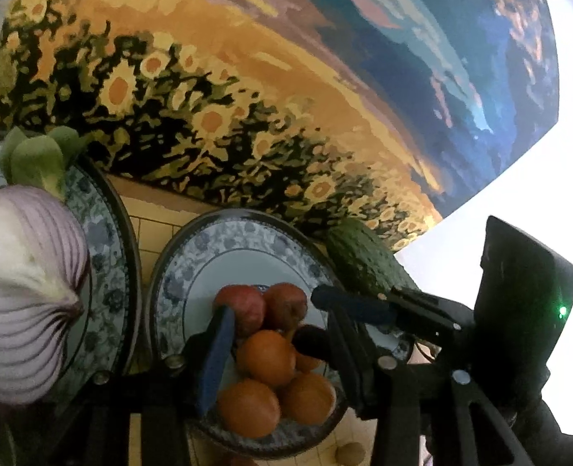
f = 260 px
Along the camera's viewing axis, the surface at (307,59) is 0.124 metres out.
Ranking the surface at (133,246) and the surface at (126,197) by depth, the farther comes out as the surface at (126,197).
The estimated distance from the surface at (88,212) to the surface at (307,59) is 0.151 metres.
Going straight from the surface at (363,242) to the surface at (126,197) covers 0.199 metres.
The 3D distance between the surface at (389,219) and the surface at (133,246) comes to 0.266 metres.
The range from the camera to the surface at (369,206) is 0.258 metres.
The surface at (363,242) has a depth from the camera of 0.230 metres.
